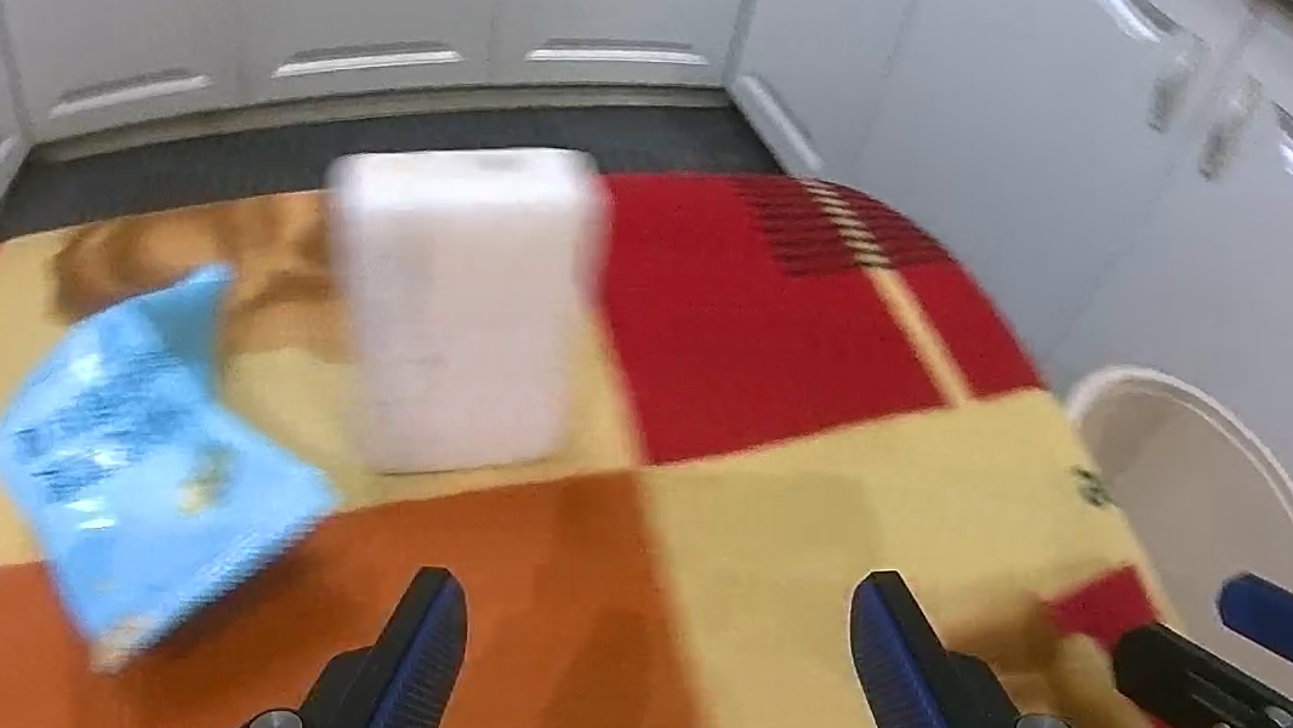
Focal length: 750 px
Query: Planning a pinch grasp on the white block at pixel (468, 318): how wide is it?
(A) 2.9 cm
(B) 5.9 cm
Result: (B)
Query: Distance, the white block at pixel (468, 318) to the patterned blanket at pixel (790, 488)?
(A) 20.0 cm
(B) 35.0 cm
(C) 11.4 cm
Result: (C)
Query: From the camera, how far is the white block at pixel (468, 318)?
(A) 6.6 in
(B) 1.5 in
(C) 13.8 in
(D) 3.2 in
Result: (A)
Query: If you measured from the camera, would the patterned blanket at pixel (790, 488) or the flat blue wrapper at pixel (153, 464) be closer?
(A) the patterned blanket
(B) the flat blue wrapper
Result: (B)
